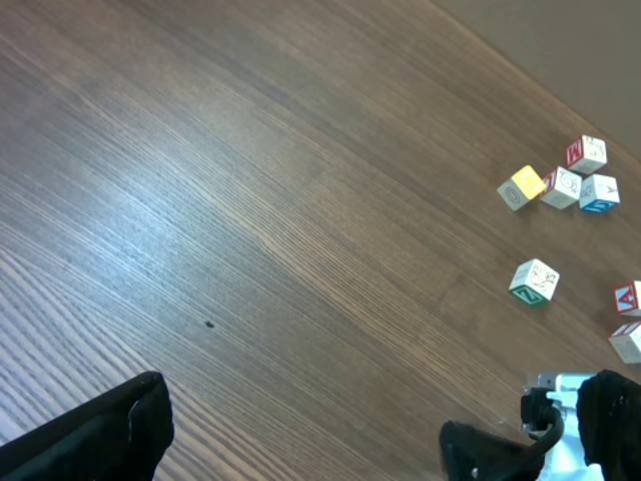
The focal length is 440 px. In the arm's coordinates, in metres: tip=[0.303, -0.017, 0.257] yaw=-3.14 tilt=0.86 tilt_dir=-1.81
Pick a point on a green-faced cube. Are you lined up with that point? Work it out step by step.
Green-faced cube: pixel (537, 278)
Going straight down, the gripper lands at: (284, 405)
Error right in the picture ≈ 0.220 m
Error up in the picture ≈ 0.115 m
Picture right, in the arm's axes = (cos(yaw), sin(yaw)) = (cos(-3.14), sin(-3.14)) = (-1.000, -0.002)
Picture up, in the arm's axes = (-sin(yaw), cos(yaw)) = (0.002, -1.000)
Move = error right × picture right + error up × picture up = 0.220 × (-1.000, -0.002) + 0.115 × (0.002, -1.000) = (-0.220, -0.115) m
Target = tip + move = (0.303, -0.017) + (-0.220, -0.115) = (0.083, -0.132) m
Distance to move = √((-0.220)² + (-0.115)²) = 0.248 m
Lined up (within 0.02 m)? 0.248 ≥ 0.02, so no
